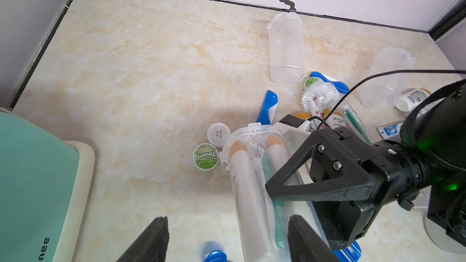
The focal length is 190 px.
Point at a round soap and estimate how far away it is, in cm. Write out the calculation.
Location: (205, 153)
Opposite edges: (205, 143), (205, 171)
Span in pixels = 171 - 143 = 28 px
True span ≈ 4.7 cm
Depth = focal length * true span / span in pixels = 190 * 4.7 / 28 = 31.9 cm
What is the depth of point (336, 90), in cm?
42.4
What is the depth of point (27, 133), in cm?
19.0
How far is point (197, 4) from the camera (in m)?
0.526
